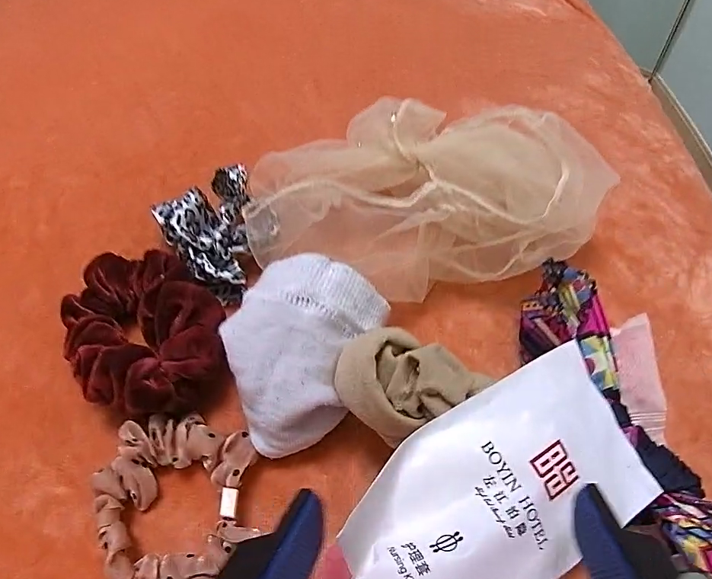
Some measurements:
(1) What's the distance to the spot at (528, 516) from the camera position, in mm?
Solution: Somewhere near 118 millimetres.
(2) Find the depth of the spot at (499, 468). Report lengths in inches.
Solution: Somewhere near 4.9 inches.
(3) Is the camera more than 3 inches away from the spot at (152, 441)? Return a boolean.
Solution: true
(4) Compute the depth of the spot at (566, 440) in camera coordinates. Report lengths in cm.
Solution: Somewhere near 13.3 centimetres.
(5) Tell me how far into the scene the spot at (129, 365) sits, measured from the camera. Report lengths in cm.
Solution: 16.4 centimetres.
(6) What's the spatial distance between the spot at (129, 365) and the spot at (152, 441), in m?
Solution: About 0.030 metres apart.
